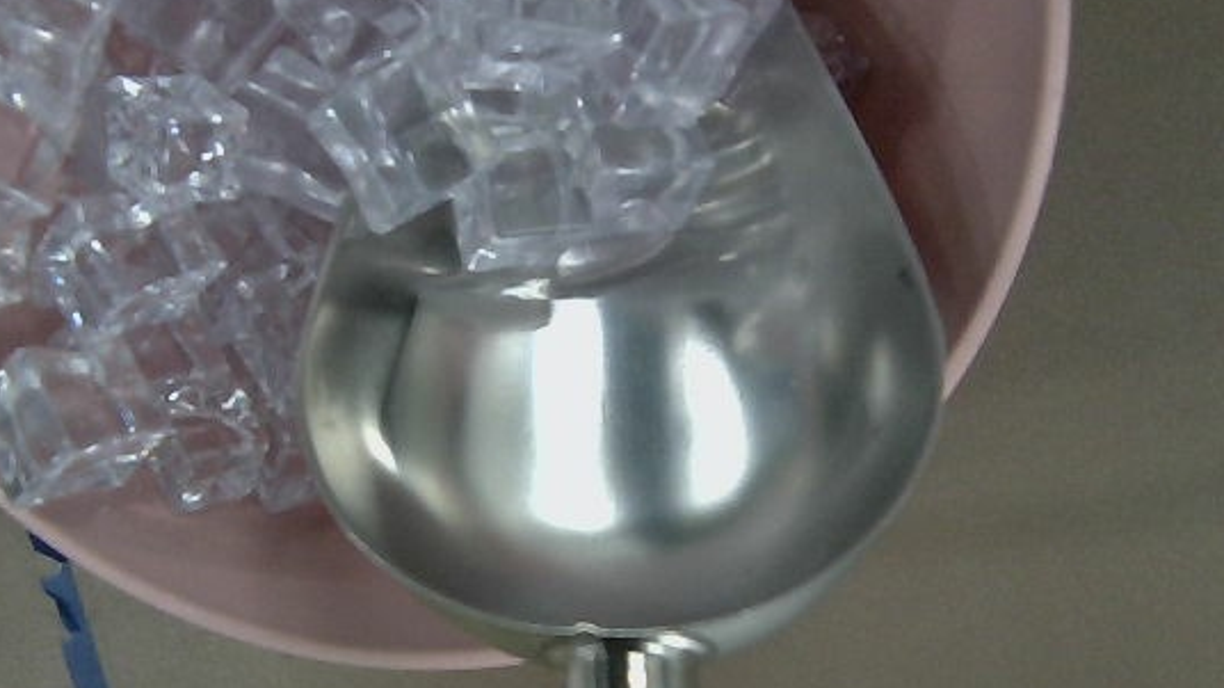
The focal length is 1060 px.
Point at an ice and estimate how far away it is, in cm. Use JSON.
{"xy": [46, 421], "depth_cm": 20.0}
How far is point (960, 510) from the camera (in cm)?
25.9
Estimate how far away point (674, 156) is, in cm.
16.9
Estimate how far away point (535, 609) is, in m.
0.140
